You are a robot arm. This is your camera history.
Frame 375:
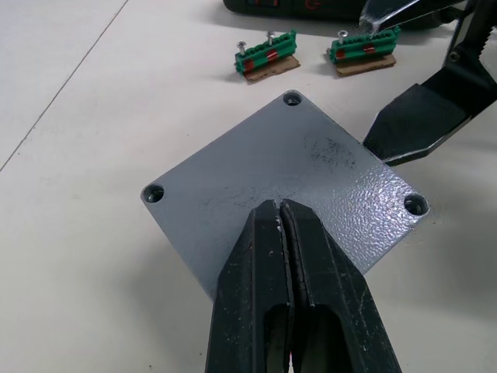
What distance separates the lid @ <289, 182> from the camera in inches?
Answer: About 4.5 inches.
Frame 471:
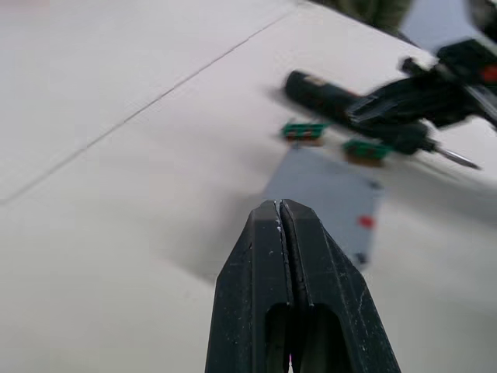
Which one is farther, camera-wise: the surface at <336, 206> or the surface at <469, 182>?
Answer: The surface at <469, 182>.
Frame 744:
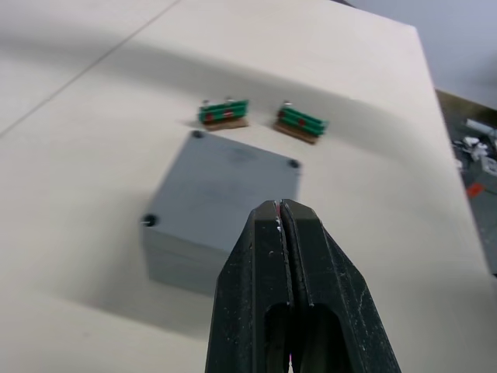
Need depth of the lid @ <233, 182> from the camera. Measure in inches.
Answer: About 6.6 inches.
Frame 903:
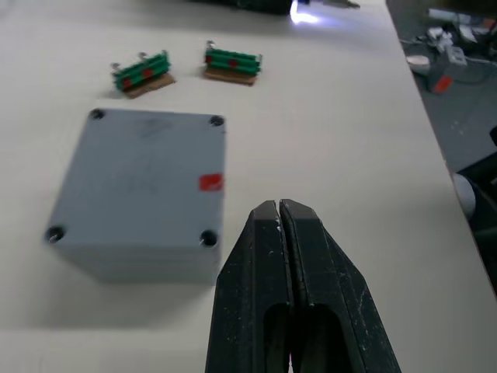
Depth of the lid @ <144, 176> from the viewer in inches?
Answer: About 5.5 inches.
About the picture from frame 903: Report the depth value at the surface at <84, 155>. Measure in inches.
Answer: About 5.5 inches.
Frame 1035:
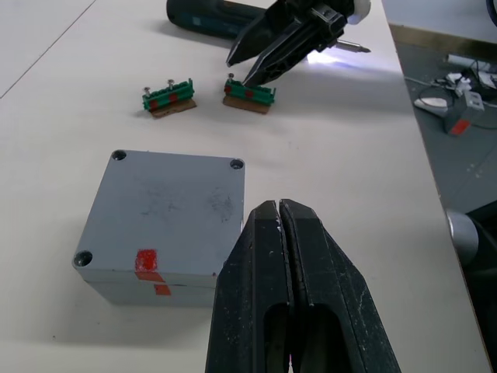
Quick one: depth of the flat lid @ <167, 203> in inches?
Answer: About 6.1 inches.
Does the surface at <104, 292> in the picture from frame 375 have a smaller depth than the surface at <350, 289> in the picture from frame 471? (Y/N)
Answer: N.
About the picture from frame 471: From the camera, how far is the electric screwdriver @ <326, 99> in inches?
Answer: About 13.1 inches.
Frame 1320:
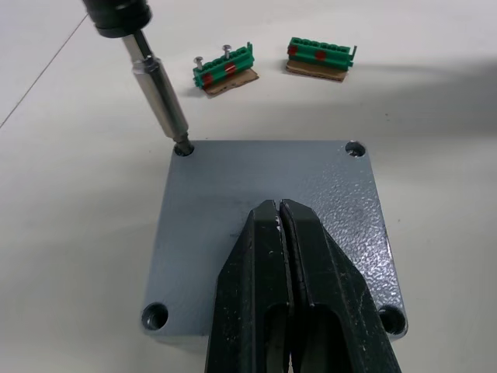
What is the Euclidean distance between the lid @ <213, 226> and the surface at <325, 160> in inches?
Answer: About 2.0 inches.
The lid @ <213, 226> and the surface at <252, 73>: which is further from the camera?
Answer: The surface at <252, 73>.
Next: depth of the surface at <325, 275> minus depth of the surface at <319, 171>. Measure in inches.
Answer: About -2.1 inches.
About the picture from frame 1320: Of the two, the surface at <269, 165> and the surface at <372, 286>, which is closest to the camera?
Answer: The surface at <372, 286>.
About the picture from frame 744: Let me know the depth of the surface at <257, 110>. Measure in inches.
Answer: About 12.2 inches.
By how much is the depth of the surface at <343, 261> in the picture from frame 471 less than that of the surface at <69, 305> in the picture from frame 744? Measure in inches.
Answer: 3.7 inches.
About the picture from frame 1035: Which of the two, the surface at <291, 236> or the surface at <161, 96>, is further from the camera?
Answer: The surface at <161, 96>.
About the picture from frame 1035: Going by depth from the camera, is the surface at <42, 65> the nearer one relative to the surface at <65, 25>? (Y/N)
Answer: Y.
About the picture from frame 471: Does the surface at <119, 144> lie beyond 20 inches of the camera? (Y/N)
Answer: N.
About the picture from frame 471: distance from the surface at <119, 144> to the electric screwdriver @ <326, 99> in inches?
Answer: About 8.5 inches.
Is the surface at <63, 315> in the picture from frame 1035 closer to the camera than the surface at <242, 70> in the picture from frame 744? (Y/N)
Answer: Y.
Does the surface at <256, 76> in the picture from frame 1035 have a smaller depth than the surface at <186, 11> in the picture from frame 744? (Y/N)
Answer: Y.
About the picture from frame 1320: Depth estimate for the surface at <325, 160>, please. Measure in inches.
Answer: About 4.7 inches.
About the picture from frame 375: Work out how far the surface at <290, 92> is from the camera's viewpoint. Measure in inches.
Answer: About 5.3 inches.
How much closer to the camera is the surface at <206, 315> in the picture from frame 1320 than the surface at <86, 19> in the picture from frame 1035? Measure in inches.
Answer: 10.9 inches.
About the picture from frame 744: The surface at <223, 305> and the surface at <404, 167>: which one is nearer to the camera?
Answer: The surface at <223, 305>.
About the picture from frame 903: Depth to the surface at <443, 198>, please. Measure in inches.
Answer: About 8.8 inches.
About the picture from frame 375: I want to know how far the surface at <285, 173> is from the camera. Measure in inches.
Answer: About 4.6 inches.
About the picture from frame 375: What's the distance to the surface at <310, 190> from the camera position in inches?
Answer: About 4.4 inches.
